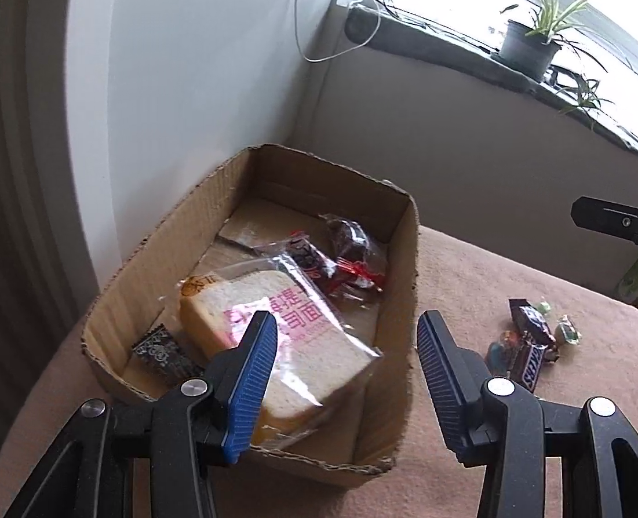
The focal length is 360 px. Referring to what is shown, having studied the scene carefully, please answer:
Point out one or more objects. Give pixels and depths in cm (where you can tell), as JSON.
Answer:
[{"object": "small black packet", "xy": [160, 352], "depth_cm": 20.4}, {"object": "wrapped bread slice", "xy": [285, 352]}, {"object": "open cardboard box", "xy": [401, 306], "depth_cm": 24.7}]

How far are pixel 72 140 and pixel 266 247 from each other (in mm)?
188

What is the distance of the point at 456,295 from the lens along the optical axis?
336mm

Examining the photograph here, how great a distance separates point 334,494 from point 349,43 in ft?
2.481

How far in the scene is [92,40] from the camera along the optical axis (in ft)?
0.434

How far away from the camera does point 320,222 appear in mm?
363

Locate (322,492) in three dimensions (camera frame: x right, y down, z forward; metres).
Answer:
(-0.001, 0.139, 0.180)

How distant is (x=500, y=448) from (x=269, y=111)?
1.898 ft

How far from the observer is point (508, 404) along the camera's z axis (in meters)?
0.067

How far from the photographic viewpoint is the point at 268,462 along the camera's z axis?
0.493 feet

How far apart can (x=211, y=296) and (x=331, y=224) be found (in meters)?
0.149

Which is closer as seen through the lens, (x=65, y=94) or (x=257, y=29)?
(x=65, y=94)

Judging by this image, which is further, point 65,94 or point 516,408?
point 65,94

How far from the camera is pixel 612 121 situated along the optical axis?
113.0 cm

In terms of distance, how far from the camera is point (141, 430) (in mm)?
70

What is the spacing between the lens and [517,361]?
26.4cm

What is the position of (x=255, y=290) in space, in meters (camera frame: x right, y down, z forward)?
(-0.039, 0.020, 0.220)
